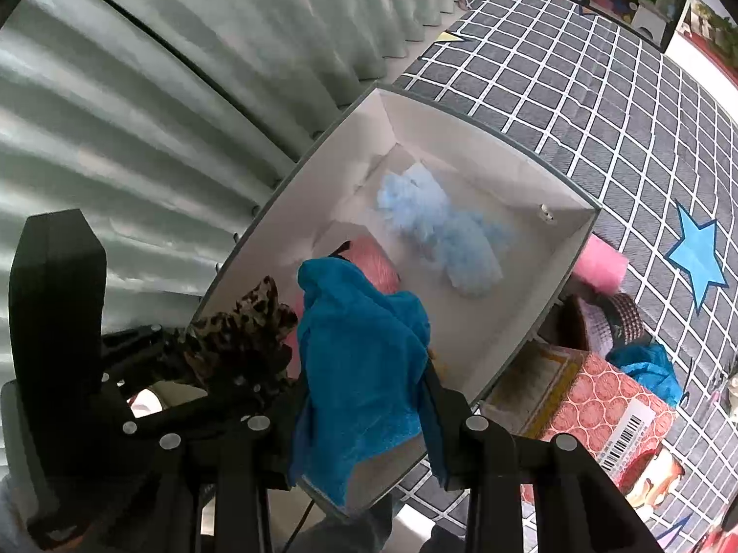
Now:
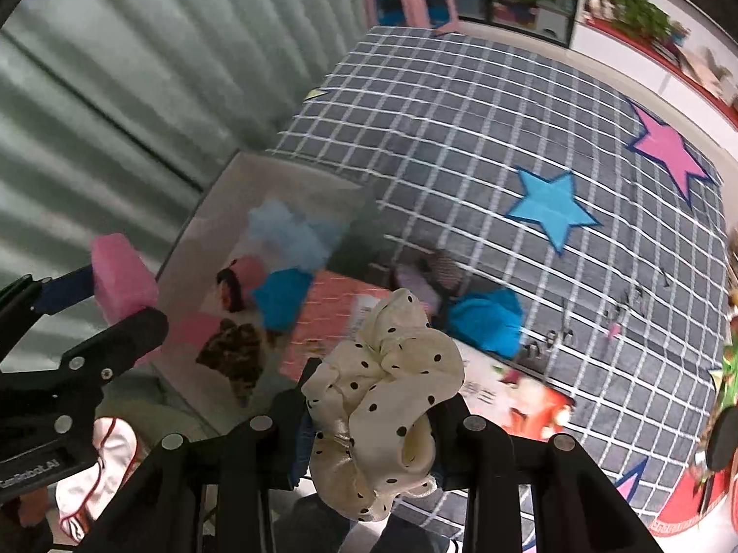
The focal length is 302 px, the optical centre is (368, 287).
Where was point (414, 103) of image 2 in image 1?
[576, 86]
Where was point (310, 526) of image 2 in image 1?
[365, 538]
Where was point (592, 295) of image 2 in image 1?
[710, 359]
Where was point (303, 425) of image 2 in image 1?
on the gripper
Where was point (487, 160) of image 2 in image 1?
[654, 185]
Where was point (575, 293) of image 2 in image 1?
[700, 355]
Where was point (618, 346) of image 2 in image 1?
[712, 412]
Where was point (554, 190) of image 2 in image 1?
[702, 239]
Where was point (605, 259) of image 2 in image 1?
[725, 324]
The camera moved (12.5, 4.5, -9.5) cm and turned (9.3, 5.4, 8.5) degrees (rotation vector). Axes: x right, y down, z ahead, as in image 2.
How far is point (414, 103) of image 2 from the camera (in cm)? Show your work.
In image 1: (576, 86)
Lens distortion: too large to triangulate
Estimated depth ≈ 39.8 cm
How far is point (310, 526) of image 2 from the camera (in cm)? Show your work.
In image 1: (365, 538)
Lens distortion: too large to triangulate
Estimated depth ≈ 38.3 cm
